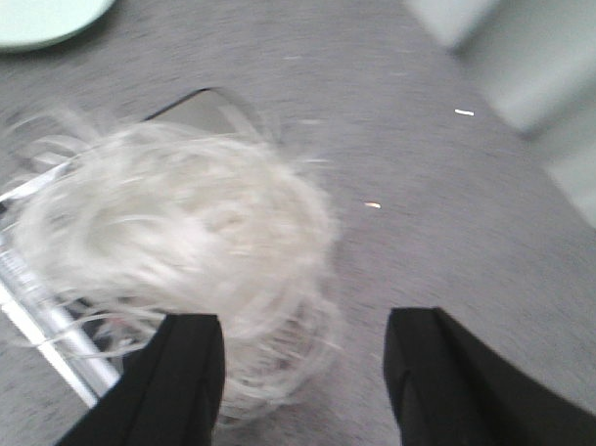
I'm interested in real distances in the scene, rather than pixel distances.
Question: What is the distance between the point at (136, 45) and the point at (319, 322), measured point to point?
Answer: around 25.1 centimeters

Question: What is the distance between the point at (436, 434) and the point at (548, 188), measured point to point?
Answer: around 53.3 centimeters

Question: What is the distance between the point at (579, 51) and the point at (219, 257), measured point to point?
Answer: around 42.6 centimeters

Question: Could you estimate how far the point at (579, 51) is from the camera?
Answer: around 46.8 centimeters

